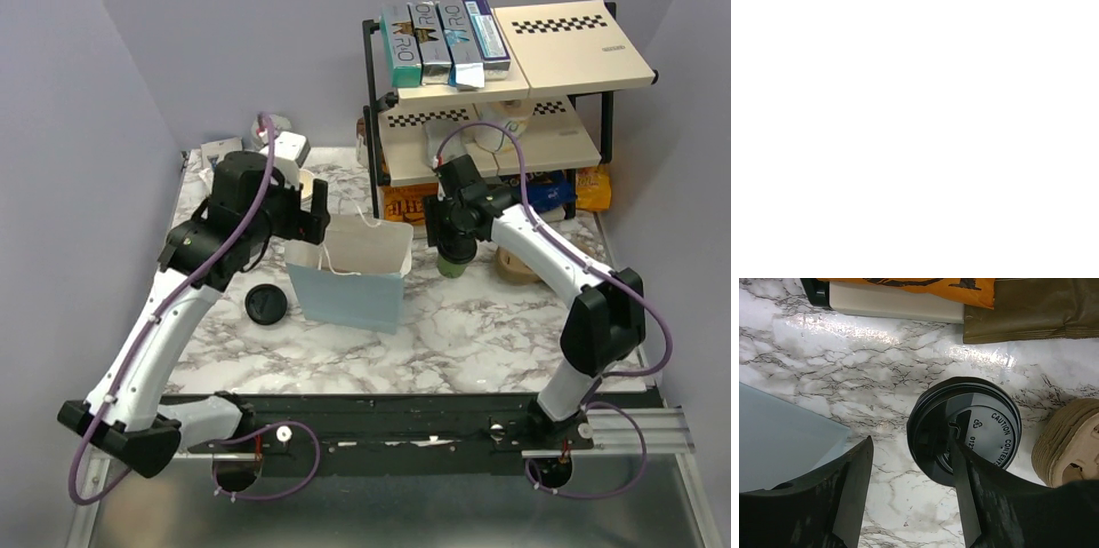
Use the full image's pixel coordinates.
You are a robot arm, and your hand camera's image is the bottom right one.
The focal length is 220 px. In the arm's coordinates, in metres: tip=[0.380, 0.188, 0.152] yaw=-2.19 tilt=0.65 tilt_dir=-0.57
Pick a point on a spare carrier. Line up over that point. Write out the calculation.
Spare carrier: pixel (1065, 441)
Where the gripper would land: (912, 437)
Error right in the picture ≈ 0.139 m
Error up in the picture ≈ -0.020 m
Picture right, in the arm's axes = (cos(yaw), sin(yaw)) = (cos(-2.19), sin(-2.19)) = (-0.580, -0.814)
Picture up, in the arm's axes = (-sin(yaw), cos(yaw)) = (0.814, -0.580)
Move = error right · picture right + error up · picture up = 0.139 · (-0.580, -0.814) + (-0.020) · (0.814, -0.580) = (-0.097, -0.102) m
Target = tip + move = (0.380, 0.188) + (-0.097, -0.102) = (0.283, 0.086) m
Distance to move = √((-0.097)² + (-0.102)²) = 0.141 m
Lined up before moving (within 0.02 m)? 0.141 ≥ 0.02, so no
